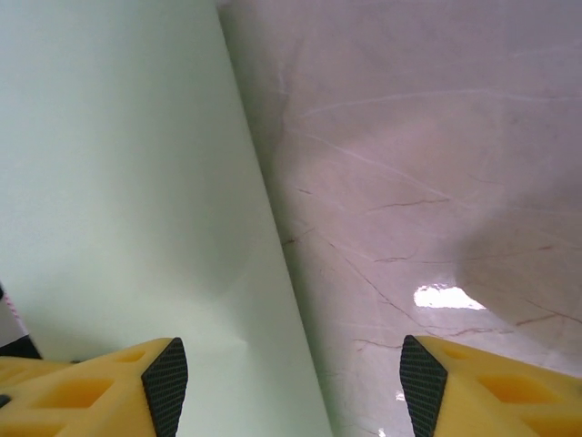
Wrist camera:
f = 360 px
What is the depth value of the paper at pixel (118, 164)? ~9.0 centimetres
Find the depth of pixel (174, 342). ~8.6 centimetres
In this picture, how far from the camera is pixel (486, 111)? ~7.6 centimetres
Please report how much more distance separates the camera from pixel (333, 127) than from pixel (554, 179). ~3.1 centimetres
